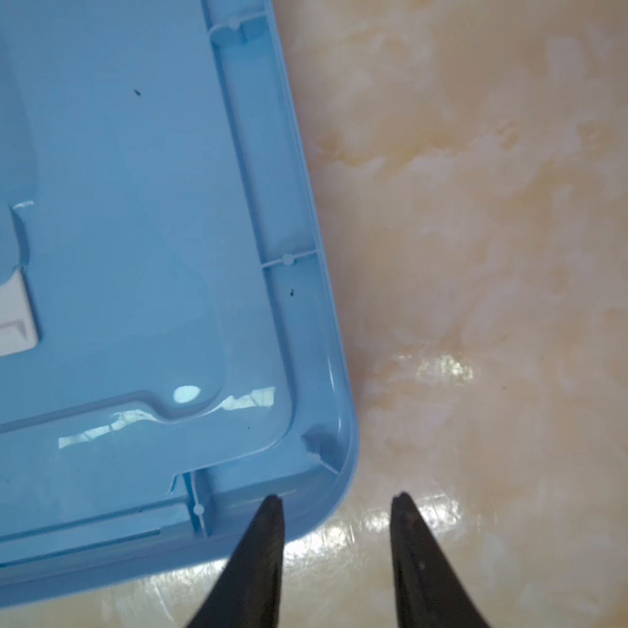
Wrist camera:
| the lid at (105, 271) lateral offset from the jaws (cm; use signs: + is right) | -8.3 |
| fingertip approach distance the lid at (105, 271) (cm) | 6.3 |
